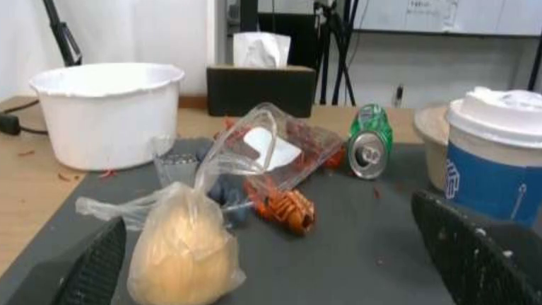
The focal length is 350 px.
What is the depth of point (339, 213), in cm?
41.7
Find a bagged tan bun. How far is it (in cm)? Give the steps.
Position in the image: (185, 257)
Edge pixels: (140, 236), (244, 279)
Apparent span = √((244 − 140)² + (279 − 236)²) = 113 px
Physical span ≈ 8.7 cm
Depth = focal length × physical span / apparent span = 350 × 8.7 / 113 = 26.9 cm
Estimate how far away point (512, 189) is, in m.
0.271
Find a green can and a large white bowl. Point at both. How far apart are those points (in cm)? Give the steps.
Green can: at (371, 134), depth ≈ 48.4 cm
Large white bowl: at (104, 110), depth ≈ 45.7 cm
Offset in the image plane ≈ 36.5 cm
Depth offset = 48.4 − 45.7 = 2.7 cm
Total distance = √(offset in the image plane² + depth offset²) = √(36.5² + 2.7²) = 36.6 cm
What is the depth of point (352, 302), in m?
0.295
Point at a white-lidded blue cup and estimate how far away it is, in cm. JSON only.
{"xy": [510, 138], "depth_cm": 25.6}
